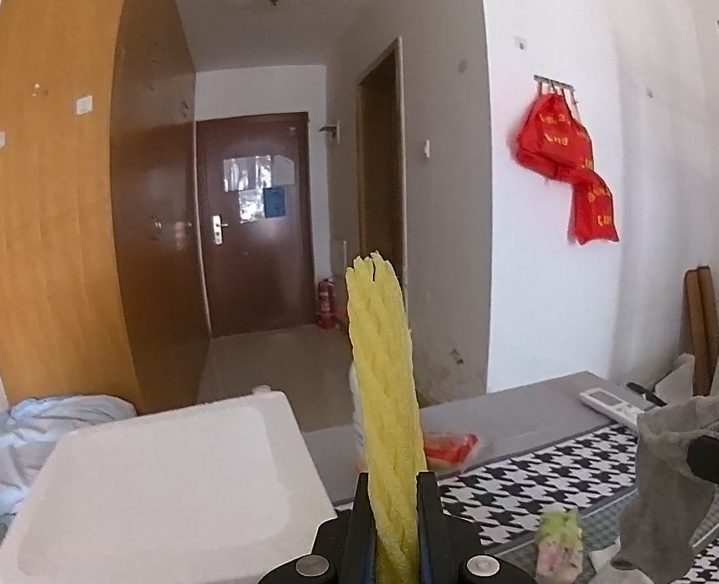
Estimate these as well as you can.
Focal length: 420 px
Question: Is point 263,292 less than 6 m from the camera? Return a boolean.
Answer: true

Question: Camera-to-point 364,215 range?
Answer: approx. 2.79 m

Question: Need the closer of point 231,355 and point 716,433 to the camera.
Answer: point 716,433

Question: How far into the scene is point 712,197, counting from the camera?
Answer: approx. 1.73 m

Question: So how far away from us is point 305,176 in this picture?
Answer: approx. 3.69 m

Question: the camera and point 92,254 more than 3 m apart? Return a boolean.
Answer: false

